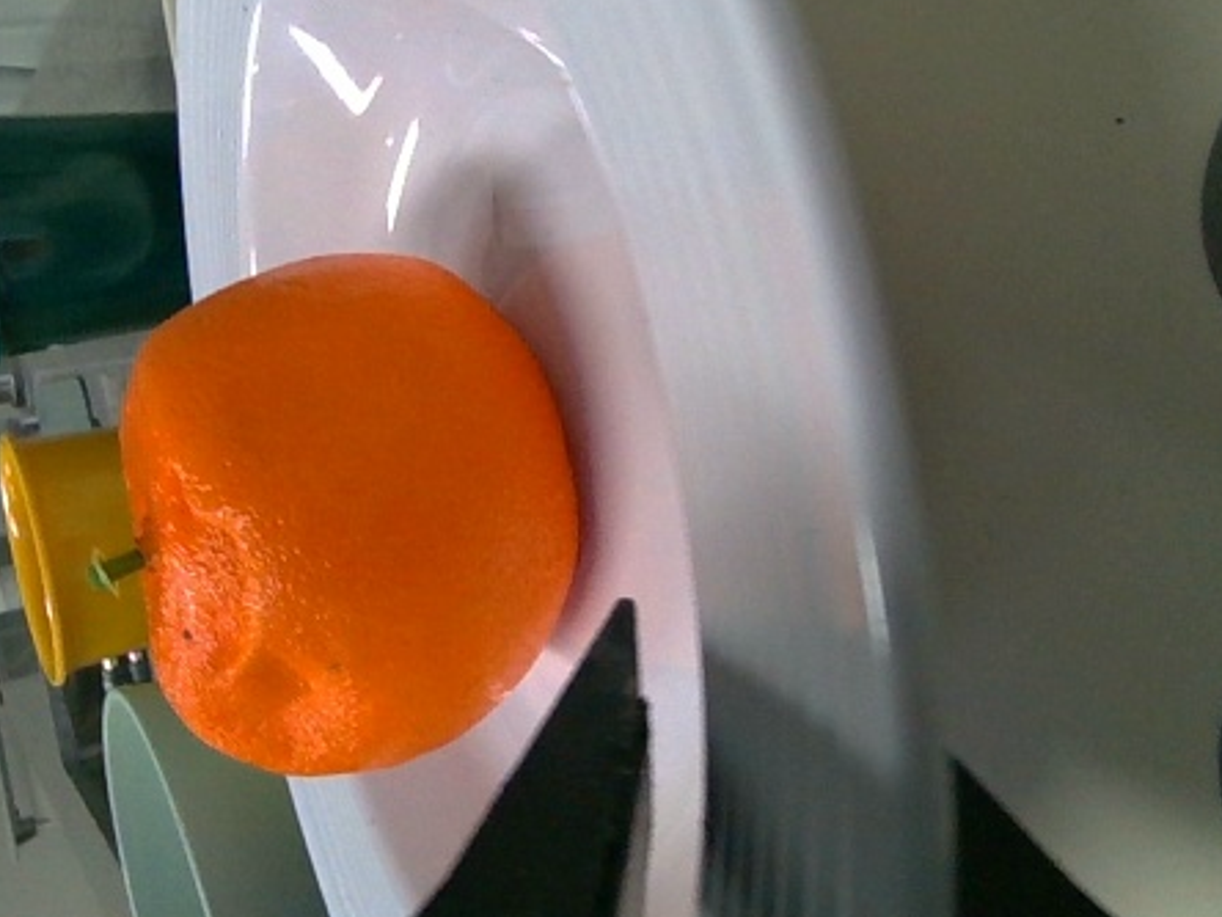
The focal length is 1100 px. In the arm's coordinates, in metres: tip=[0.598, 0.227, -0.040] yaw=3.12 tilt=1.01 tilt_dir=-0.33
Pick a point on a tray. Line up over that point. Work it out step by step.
Tray: pixel (1146, 119)
Spot straight below the gripper: (872, 562)
Offset right in the picture: about 0.024 m
Offset up in the picture: about 0.046 m
Picture right, in the arm's axes = (cos(yaw), sin(yaw)) = (cos(3.12), sin(3.12)) = (-1.000, 0.022)
Picture up, in the arm's axes = (-sin(yaw), cos(yaw)) = (-0.022, -1.000)
Move = offset right * picture right + offset up * picture up = 0.024 * (-1.000, 0.022) + 0.046 * (-0.022, -1.000) = (-0.025, -0.045) m
Goal = tip + move = (0.598, 0.227) + (-0.025, -0.045) = (0.573, 0.182) m
Distance to move = sqrt((-0.025)^2 + (-0.045)^2) = 0.051 m
Already lined up (within 0.02 m)? 0.051 >= 0.02, so no
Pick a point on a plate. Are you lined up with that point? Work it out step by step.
Plate: pixel (510, 59)
Spot straight below the gripper: (872, 562)
Offset right in the picture: about -0.064 m
Offset up in the picture: about 0.051 m
Picture right, in the arm's axes = (cos(yaw), sin(yaw)) = (cos(3.12), sin(3.12)) = (-1.000, 0.022)
Picture up, in the arm's axes = (-sin(yaw), cos(yaw)) = (-0.022, -1.000)
Move = offset right * picture right + offset up * picture up = -0.064 * (-1.000, 0.022) + 0.051 * (-0.022, -1.000) = (0.063, -0.052) m
Goal = tip + move = (0.598, 0.227) + (0.063, -0.052) = (0.661, 0.175) m
Distance to move = sqrt(0.063^2 + (-0.052)^2) = 0.082 m
Lined up (within 0.02 m)? 0.082 >= 0.02, so no
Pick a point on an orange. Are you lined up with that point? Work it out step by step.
Orange: pixel (350, 513)
Spot straight below the gripper: (872, 562)
Offset right in the picture: about -0.046 m
Offset up in the picture: about -0.003 m
Picture right, in the arm's axes = (cos(yaw), sin(yaw)) = (cos(3.12), sin(3.12)) = (-1.000, 0.022)
Picture up, in the arm's axes = (-sin(yaw), cos(yaw)) = (-0.022, -1.000)
Move = offset right * picture right + offset up * picture up = -0.046 * (-1.000, 0.022) + (-0.003) * (-0.022, -1.000) = (0.046, 0.002) m
Goal = tip + move = (0.598, 0.227) + (0.046, 0.002) = (0.644, 0.229) m
Distance to move = sqrt(0.046^2 + 0.002^2) = 0.046 m
Lined up (within 0.02 m)? 0.046 >= 0.02, so no
